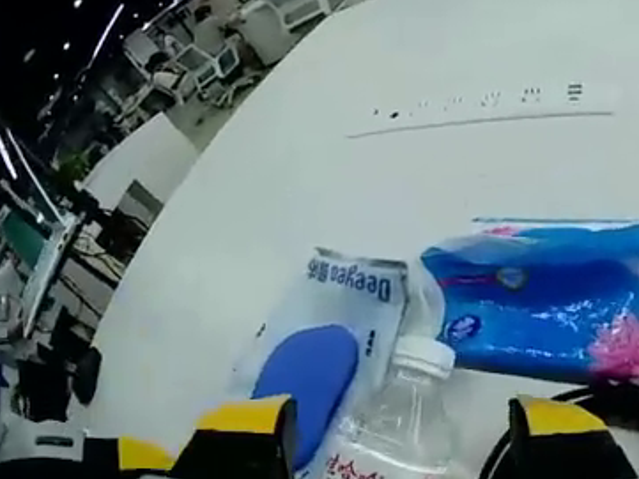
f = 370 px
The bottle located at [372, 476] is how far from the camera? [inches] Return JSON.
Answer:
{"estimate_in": 5.9}
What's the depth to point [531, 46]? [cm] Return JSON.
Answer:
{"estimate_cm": 35.0}
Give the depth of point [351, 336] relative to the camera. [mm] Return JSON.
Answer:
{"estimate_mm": 261}
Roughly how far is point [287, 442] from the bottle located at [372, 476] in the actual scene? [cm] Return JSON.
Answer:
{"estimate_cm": 8.8}
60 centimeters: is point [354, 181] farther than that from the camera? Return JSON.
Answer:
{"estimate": false}
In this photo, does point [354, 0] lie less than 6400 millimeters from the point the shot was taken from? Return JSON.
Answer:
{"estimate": true}
